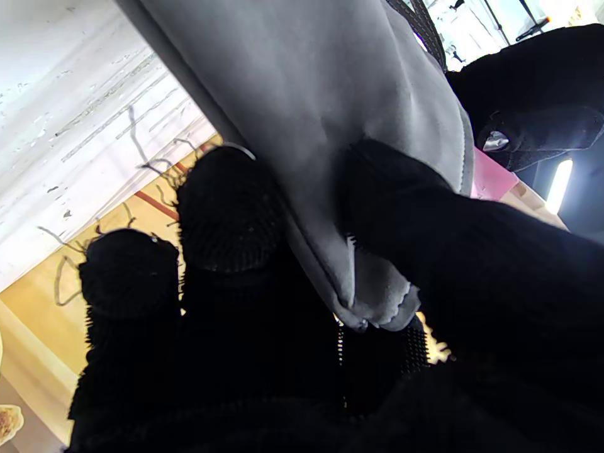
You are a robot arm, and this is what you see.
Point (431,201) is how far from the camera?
2.9 inches

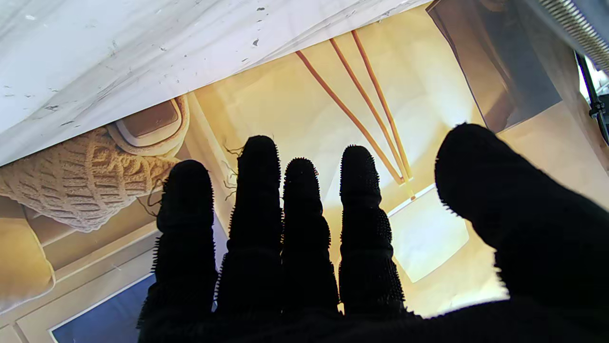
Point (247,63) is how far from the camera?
18.8 inches

